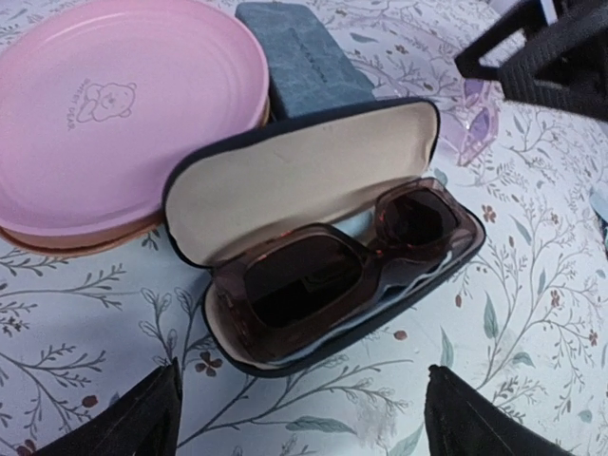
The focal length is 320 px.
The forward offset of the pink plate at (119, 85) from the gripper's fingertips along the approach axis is 130 mm.
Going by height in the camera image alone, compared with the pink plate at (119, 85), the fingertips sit lower.
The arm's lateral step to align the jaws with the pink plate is 117 mm to the left.
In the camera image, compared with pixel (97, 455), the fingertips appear higher.
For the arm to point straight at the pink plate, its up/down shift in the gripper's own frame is 92 mm up.
